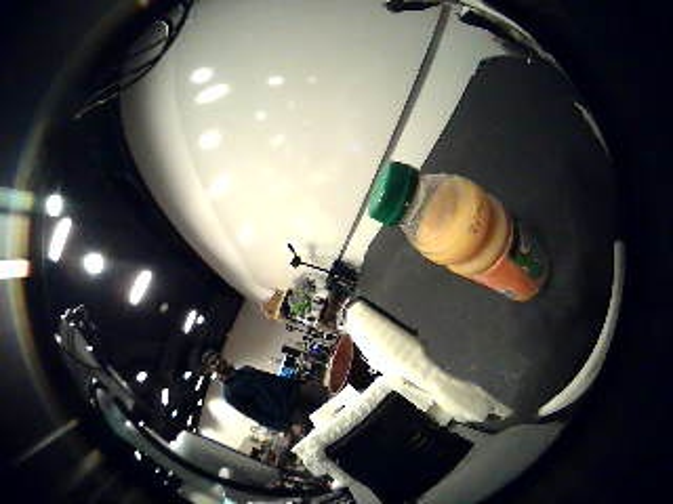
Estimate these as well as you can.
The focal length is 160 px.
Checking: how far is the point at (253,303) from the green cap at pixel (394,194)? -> Just about 703.4 cm.
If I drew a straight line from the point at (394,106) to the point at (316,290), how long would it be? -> Best guess: 164.5 cm.
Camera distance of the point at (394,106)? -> Close to 42.7 cm.
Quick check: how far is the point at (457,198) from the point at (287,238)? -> Estimated: 139.0 cm.
